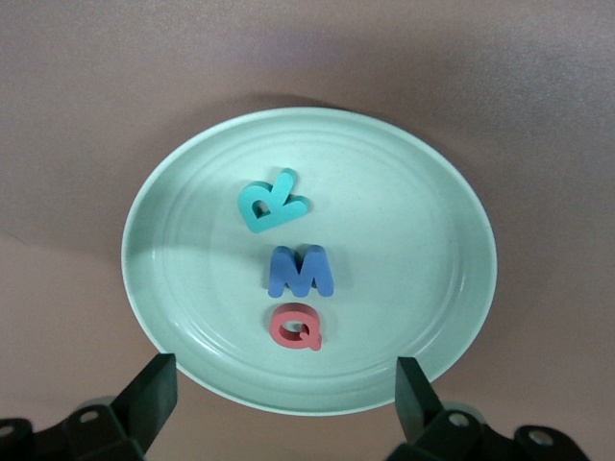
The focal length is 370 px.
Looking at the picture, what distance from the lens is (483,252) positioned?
189 mm

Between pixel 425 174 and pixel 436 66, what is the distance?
0.163 ft

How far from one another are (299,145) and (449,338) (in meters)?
0.143

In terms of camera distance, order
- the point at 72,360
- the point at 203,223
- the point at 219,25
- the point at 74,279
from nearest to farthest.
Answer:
the point at 219,25 < the point at 203,223 < the point at 74,279 < the point at 72,360

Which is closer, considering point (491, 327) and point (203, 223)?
point (203, 223)

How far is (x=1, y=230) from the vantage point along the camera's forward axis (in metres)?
0.221

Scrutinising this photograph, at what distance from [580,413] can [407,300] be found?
18.4cm

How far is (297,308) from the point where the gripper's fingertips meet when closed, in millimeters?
69

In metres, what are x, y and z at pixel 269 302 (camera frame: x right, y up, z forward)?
(-0.026, -0.042, 0.234)

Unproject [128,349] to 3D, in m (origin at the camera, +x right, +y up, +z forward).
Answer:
(-0.130, -0.082, 0.264)

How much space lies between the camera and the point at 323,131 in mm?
177

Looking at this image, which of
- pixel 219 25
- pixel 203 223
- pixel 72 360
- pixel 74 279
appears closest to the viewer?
pixel 219 25

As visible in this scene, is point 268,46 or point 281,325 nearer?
point 268,46

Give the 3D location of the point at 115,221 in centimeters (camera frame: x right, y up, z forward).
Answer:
(-11.3, 0.8, 21.6)

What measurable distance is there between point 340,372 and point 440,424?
155mm

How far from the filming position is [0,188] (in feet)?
0.682

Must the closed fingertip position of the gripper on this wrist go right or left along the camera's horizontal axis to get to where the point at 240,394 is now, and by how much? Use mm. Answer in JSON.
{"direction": "left", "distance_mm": 36}

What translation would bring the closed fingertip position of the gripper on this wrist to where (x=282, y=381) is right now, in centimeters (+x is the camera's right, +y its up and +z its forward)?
(-0.9, -3.9, 9.1)

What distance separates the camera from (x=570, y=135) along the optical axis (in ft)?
0.607

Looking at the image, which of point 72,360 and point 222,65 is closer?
point 222,65

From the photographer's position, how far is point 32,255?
22.9 centimetres

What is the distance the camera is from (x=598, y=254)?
21.7 cm

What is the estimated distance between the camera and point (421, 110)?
0.595ft

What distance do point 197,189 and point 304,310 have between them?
9.7cm

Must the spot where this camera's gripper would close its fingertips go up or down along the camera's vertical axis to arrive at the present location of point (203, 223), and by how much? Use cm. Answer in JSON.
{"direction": "up", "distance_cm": 6.9}

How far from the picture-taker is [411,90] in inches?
6.98

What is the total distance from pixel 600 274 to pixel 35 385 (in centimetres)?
40.4
